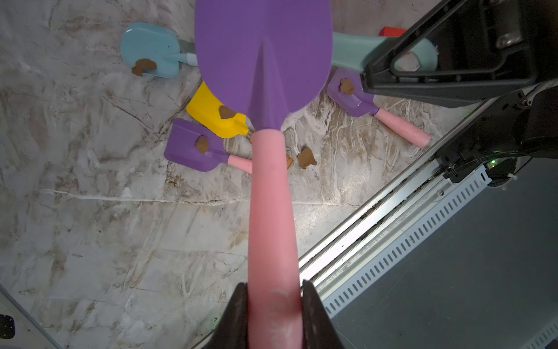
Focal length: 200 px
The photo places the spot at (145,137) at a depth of 0.330 metres.
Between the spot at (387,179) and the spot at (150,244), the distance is 0.445 metres.
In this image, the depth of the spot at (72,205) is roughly 0.327 metres.
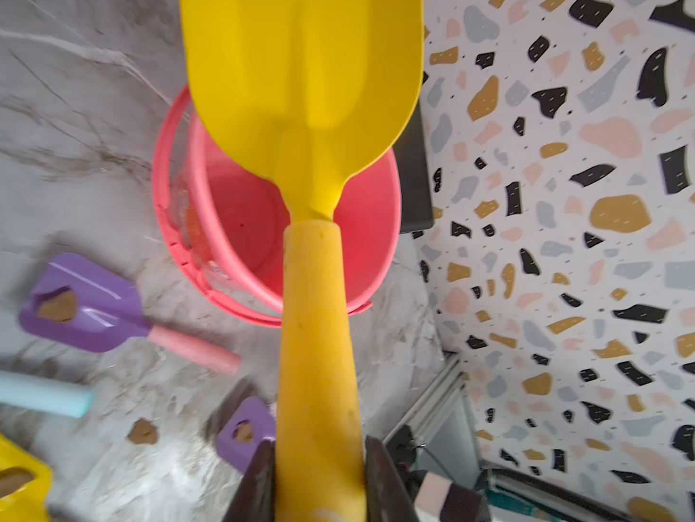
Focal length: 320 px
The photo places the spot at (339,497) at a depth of 0.072 metres.
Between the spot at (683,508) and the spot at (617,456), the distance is 0.102 metres.
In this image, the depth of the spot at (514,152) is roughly 0.550 metres.
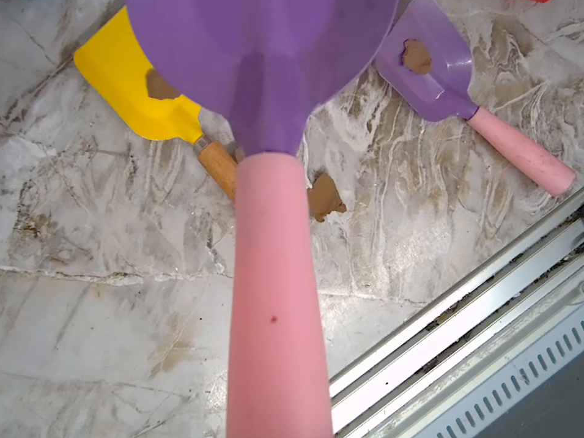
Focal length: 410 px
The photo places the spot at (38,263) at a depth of 0.323 metres.
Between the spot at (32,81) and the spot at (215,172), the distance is 0.154 metres.
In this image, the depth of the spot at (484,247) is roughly 0.386 metres.
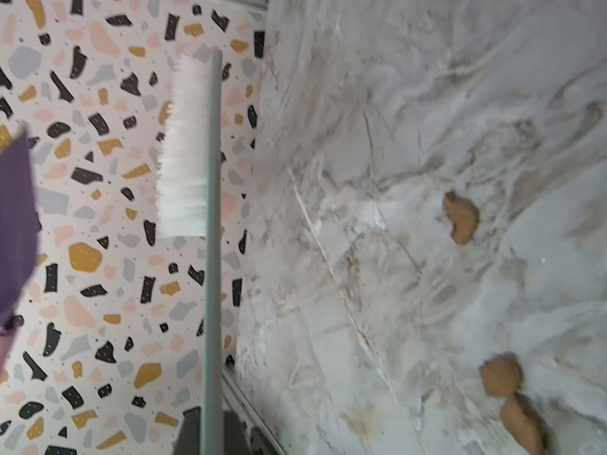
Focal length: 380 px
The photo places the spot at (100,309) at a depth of 0.672 metres.
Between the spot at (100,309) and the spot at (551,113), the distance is 0.709 metres.
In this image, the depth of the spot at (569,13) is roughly 0.263 metres.
